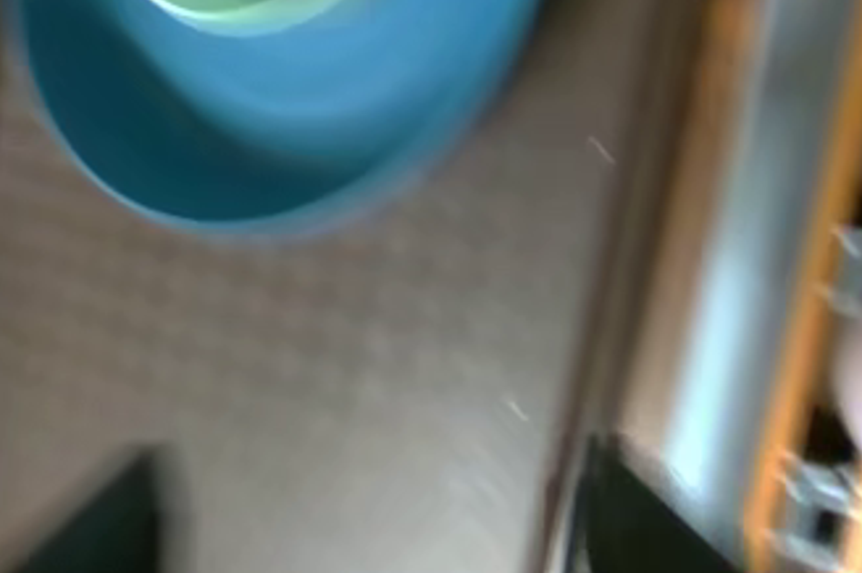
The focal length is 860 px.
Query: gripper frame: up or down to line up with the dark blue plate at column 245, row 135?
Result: down
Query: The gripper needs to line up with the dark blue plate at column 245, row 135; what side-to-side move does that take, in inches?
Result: left: 1.7 in
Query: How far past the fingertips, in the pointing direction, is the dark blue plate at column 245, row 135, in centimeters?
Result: 22.3 cm
